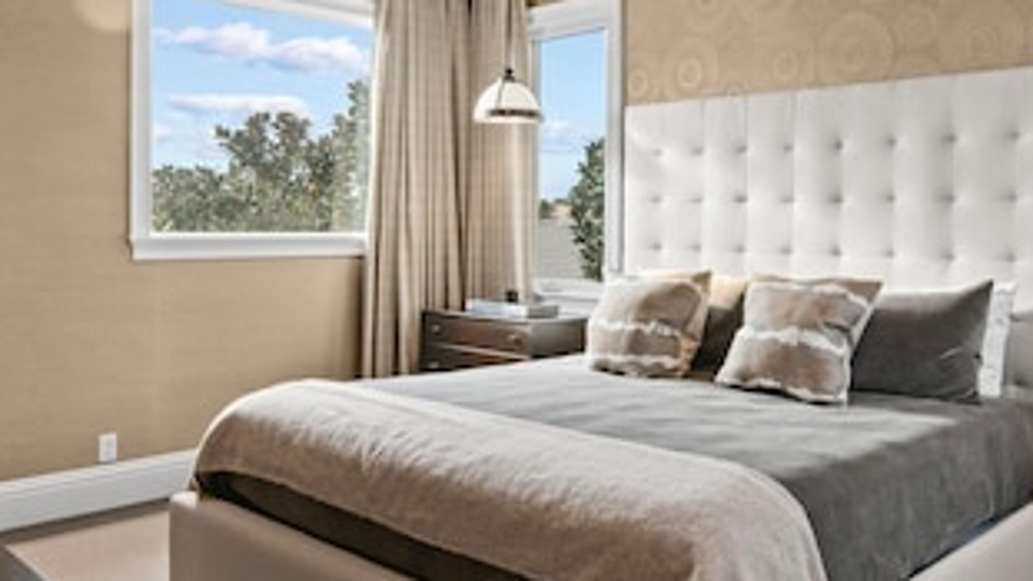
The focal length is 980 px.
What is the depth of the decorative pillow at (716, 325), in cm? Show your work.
Endpoints: (730, 276), (709, 376)
Real size ~ 37.4 cm
Apparent size = sqrt((730 - 709)**2 + (376 - 276)**2) = 102 px
Distance = focal length * real size / apparent size = 980 * 37.4 / 102 = 359.3 cm
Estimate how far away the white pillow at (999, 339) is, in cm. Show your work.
Endpoints: (1003, 280), (989, 398)
Real size ~ 39.1 cm
Apparent size = sqrt((1003 - 989)**2 + (398 - 280)**2) = 119 px
Distance = focal length * real size / apparent size = 980 * 39.1 / 119 = 322.0 cm
